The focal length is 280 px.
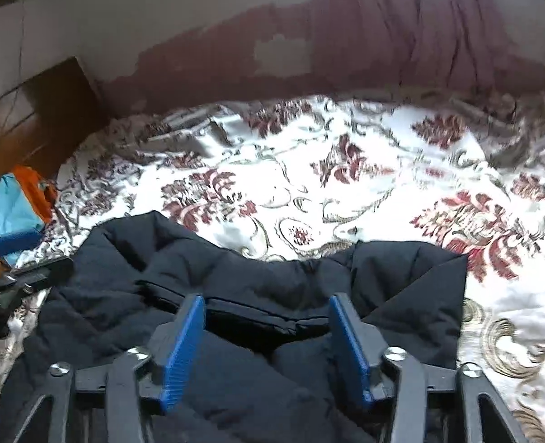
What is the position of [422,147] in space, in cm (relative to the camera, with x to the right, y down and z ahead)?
(32.1, -15.9, 52.0)

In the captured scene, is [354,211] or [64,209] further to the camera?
[64,209]

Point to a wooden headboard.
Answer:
[13, 128]

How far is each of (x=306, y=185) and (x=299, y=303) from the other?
26.2 centimetres

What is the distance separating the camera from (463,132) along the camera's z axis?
19.43 inches

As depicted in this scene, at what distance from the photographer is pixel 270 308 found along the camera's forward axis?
26.9 cm

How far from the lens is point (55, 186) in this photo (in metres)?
0.824

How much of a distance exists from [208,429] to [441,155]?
586 mm

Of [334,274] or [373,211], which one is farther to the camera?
[373,211]

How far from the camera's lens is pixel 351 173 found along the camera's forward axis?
49.6cm

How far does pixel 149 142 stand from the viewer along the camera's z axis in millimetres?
861

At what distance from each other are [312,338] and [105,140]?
3.950ft

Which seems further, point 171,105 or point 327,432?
point 171,105

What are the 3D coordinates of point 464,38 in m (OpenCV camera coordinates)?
(0.586, -0.558, 0.549)

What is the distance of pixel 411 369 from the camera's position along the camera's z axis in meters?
0.070

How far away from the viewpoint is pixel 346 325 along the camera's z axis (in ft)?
0.337

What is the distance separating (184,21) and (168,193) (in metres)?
0.839

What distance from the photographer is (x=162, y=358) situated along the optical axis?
0.078 meters
